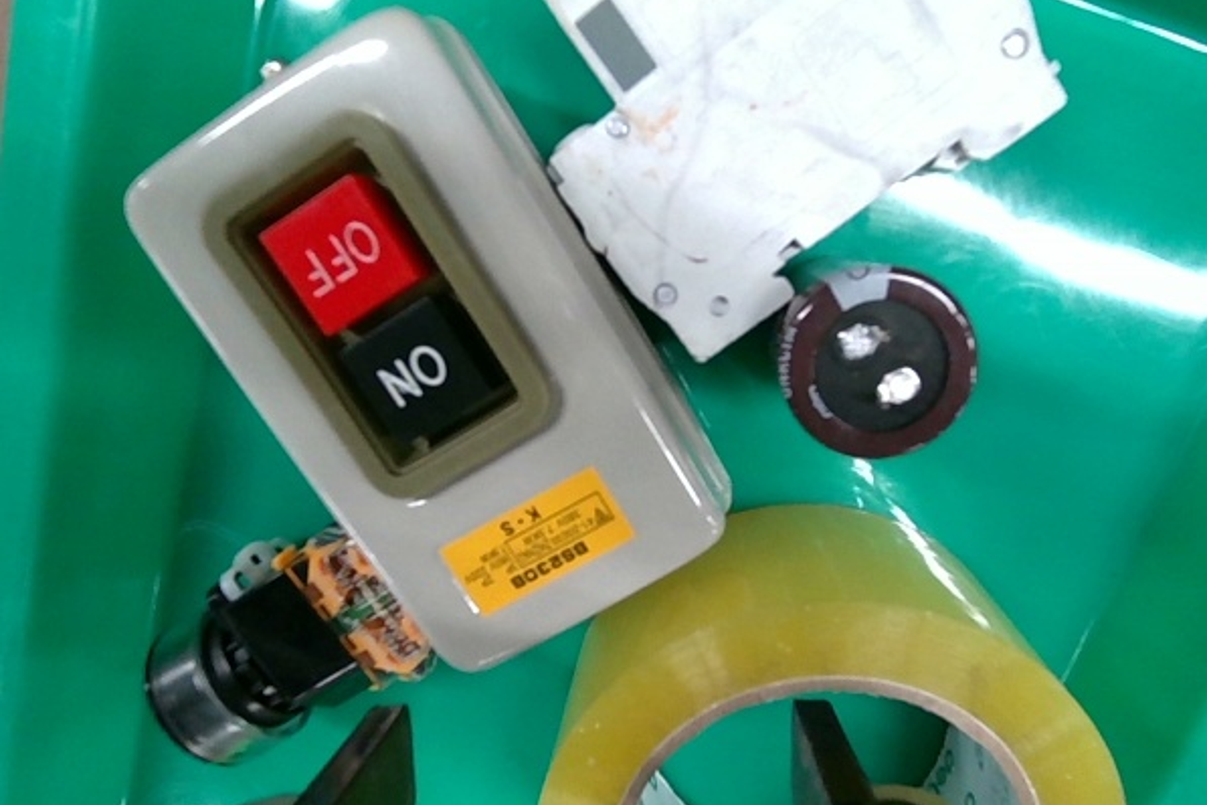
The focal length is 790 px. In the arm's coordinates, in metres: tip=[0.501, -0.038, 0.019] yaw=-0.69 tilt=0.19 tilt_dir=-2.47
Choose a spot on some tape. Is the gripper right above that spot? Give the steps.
Tape: at (815, 597)
Where the gripper would land: (604, 729)
Offset right in the picture ≈ 0.041 m
Offset up in the picture ≈ 0.039 m
Picture right, in the arm's axes = (cos(yaw), sin(yaw)) = (cos(-0.69), sin(-0.69)) = (0.771, -0.637)
Picture up, in the arm's axes = (-sin(yaw), cos(yaw)) = (0.637, 0.771)
Move = offset right × picture right + offset up × picture up = 0.041 × (0.771, -0.637) + 0.039 × (0.637, 0.771) = (0.056, 0.004) m
Goal = tip + move = (0.501, -0.038) + (0.056, 0.004) = (0.557, -0.034) m
Distance to move = √(0.056² + 0.004²) = 0.056 m
Lined up (within 0.02 m)? 0.056 ≥ 0.02, so no
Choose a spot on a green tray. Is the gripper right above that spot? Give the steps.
Green tray: at (1112, 480)
Where the gripper would land: (604, 729)
Offset right in the picture ≈ 0.114 m
Offset up in the picture ≈ 0.045 m
Picture right, in the arm's axes = (cos(yaw), sin(yaw)) = (cos(-0.69), sin(-0.69)) = (0.771, -0.637)
Picture up, in the arm's axes = (-sin(yaw), cos(yaw)) = (0.637, 0.771)
Move = offset right × picture right + offset up × picture up = 0.114 × (0.771, -0.637) + 0.045 × (0.637, 0.771) = (0.117, -0.038) m
Goal = tip + move = (0.501, -0.038) + (0.117, -0.038) = (0.618, -0.076) m
Distance to move = √(0.117² + (-0.038)²) = 0.123 m
Lined up (within 0.02 m)? 0.123 ≥ 0.02, so no
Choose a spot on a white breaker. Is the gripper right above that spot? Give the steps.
White breaker: at (783, 75)
Where the gripper would land: (604, 729)
Offset right in the picture ≈ 0.034 m
Offset up in the picture ≈ 0.125 m
Picture right, in the arm's axes = (cos(yaw), sin(yaw)) = (cos(-0.69), sin(-0.69)) = (0.771, -0.637)
Picture up, in the arm's axes = (-sin(yaw), cos(yaw)) = (0.637, 0.771)
Move = offset right × picture right + offset up × picture up = 0.034 × (0.771, -0.637) + 0.125 × (0.637, 0.771) = (0.106, 0.075) m
Goal = tip + move = (0.501, -0.038) + (0.106, 0.075) = (0.607, 0.037) m
Distance to move = √(0.106² + 0.075²) = 0.130 m
Lined up (within 0.02 m)? 0.130 ≥ 0.02, so no
